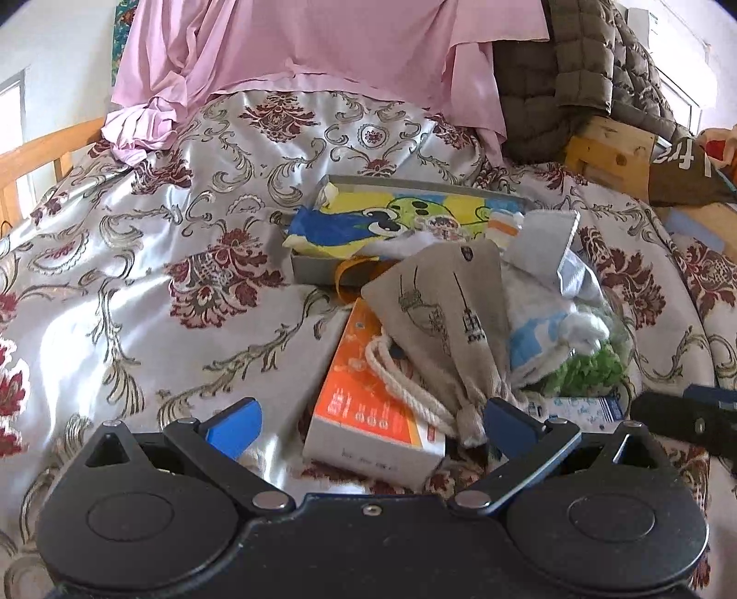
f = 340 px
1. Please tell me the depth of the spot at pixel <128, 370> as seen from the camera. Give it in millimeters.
211mm.
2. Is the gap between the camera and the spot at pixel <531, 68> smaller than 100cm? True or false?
true
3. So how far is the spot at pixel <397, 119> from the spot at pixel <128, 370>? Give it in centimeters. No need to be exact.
64cm or so.
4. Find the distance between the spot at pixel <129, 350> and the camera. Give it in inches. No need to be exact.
I'd say 9in.
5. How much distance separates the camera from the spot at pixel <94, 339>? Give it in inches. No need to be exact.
About 8in from the camera.
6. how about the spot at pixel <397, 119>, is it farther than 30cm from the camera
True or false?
true
